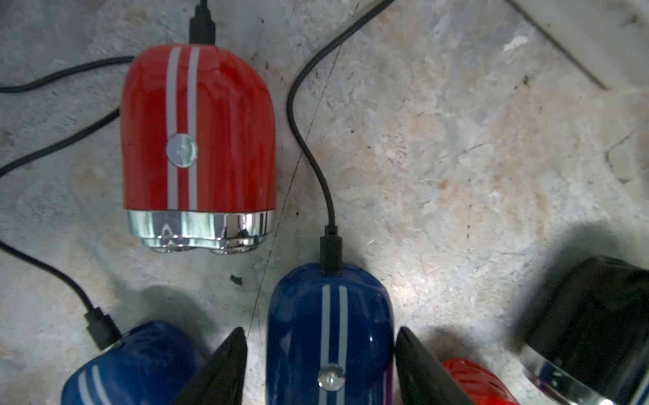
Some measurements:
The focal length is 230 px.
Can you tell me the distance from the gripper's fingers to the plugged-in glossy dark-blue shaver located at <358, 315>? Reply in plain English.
It measures 2cm.
